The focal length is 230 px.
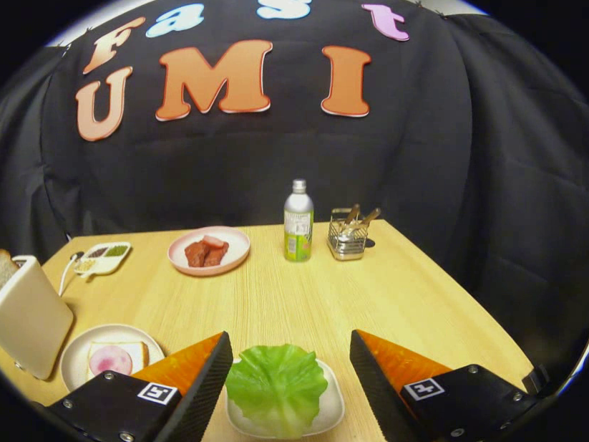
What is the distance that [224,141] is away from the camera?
651 mm

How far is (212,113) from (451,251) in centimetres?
98.8

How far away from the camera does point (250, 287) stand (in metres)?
0.424

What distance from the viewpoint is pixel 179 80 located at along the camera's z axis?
53.0 centimetres

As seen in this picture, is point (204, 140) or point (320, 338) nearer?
point (320, 338)

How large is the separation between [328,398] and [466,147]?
2.955ft

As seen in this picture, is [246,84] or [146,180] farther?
[146,180]

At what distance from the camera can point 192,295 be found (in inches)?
15.09

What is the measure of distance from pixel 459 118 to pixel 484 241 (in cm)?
49.2

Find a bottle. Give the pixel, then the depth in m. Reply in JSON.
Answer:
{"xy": [298, 221], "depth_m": 0.471}

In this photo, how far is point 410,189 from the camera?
72.9cm

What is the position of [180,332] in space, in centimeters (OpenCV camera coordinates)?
(-17.6, 19.4, 29.2)

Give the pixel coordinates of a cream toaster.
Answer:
[26, 316]

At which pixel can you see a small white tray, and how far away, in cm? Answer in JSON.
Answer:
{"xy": [331, 410], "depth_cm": 17.5}

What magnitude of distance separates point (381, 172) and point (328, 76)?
39.5 cm

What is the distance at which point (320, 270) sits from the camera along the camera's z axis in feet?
1.593

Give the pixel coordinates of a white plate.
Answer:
(76, 349)

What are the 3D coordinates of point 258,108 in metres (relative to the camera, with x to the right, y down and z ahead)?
(-0.104, -0.381, 0.611)

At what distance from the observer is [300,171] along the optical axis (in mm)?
712

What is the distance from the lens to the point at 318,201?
2.497 feet

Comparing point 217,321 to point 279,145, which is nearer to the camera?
point 217,321
